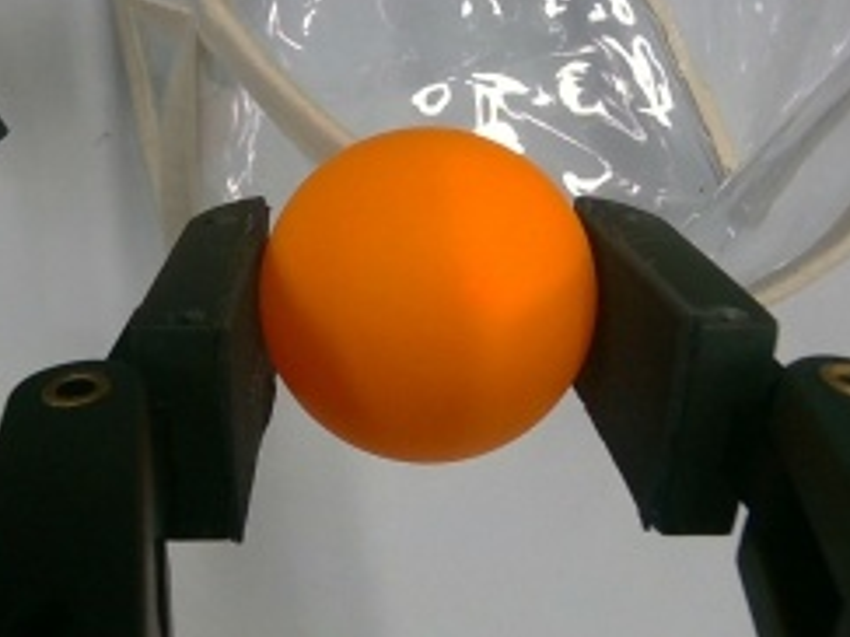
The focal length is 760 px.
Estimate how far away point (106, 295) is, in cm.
33.6
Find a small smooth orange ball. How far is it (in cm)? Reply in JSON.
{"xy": [425, 278], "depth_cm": 8.7}
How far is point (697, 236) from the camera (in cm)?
32.9
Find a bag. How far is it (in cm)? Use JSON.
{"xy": [704, 22], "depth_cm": 34.8}
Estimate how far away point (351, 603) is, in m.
0.300
